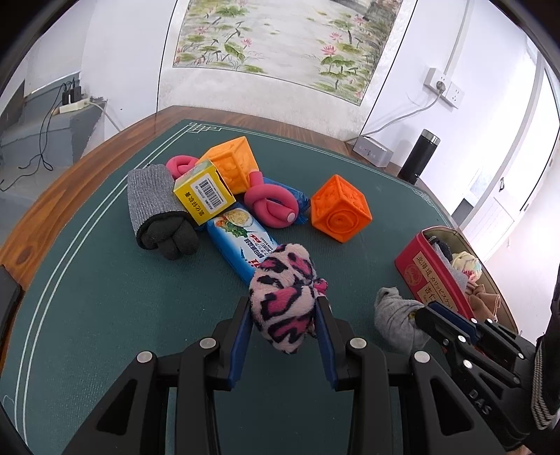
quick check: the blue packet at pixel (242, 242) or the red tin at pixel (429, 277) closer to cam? The blue packet, I think.
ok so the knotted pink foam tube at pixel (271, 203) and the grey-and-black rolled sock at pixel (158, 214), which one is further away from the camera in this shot The knotted pink foam tube is farther.
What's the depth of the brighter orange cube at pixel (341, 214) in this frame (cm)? Looks like 23.6 centimeters.
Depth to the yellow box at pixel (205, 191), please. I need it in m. I'd say 0.181 meters.
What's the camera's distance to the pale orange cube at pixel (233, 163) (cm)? About 22.0 centimeters.
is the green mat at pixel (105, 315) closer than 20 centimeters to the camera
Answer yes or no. Yes
